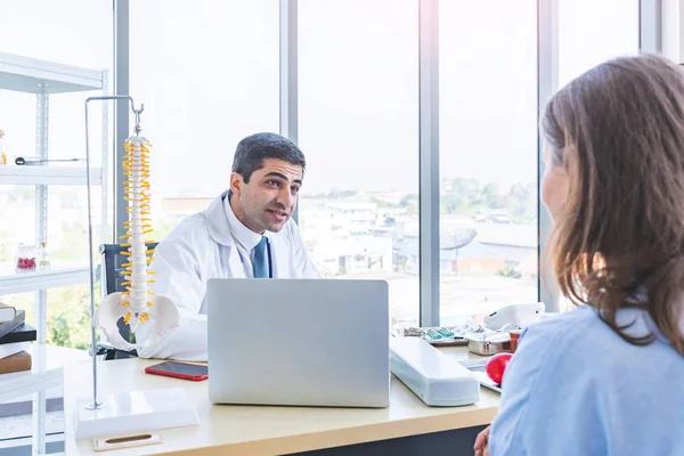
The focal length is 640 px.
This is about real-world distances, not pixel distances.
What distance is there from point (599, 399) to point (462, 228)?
2.62 meters

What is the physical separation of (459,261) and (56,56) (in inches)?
81.6

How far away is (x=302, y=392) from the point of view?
1288 mm

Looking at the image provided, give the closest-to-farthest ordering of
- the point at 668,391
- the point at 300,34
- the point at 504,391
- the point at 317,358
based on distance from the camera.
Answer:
1. the point at 668,391
2. the point at 504,391
3. the point at 317,358
4. the point at 300,34

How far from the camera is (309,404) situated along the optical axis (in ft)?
4.25

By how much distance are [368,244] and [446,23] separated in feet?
3.85

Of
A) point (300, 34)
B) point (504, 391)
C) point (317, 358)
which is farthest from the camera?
point (300, 34)

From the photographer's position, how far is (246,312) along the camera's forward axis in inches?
50.1

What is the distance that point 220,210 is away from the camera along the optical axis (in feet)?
7.43

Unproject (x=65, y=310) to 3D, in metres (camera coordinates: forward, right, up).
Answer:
(2.66, -1.14, -0.34)

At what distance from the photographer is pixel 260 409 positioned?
129cm

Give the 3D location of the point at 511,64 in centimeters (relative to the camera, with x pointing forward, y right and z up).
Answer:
(336, 88, 85)

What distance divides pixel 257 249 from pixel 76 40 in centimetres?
117

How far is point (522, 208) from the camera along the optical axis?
3.44m

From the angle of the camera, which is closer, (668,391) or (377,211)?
(668,391)

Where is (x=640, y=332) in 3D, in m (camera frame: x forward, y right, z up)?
(0.71, 0.33, -0.12)

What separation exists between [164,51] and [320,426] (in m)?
2.06

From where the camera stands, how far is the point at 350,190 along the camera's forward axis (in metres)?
3.11

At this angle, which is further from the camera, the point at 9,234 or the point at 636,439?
the point at 9,234

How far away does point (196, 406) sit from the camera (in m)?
1.30

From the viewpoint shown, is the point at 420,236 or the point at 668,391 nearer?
the point at 668,391

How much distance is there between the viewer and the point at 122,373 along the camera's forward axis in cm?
155

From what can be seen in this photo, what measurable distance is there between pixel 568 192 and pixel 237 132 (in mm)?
2257
